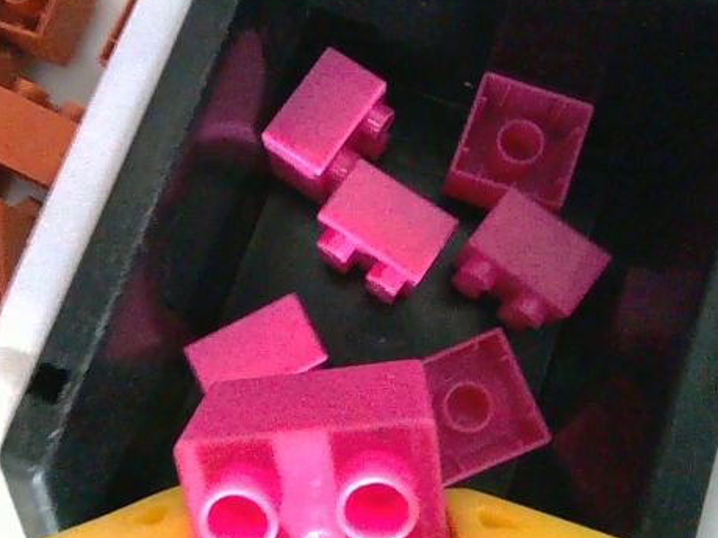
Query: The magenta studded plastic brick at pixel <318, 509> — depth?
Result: 76 mm
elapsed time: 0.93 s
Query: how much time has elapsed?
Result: 0.93 s have elapsed.
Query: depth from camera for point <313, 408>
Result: 78 mm
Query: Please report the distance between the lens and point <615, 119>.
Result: 172 mm
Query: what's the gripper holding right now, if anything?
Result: it looks like it's holding a pink toy brick between its yellow fingers.
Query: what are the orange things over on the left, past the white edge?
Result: they look like orange plastic toy building bricks.
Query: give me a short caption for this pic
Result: pink toy bricks in a black bin
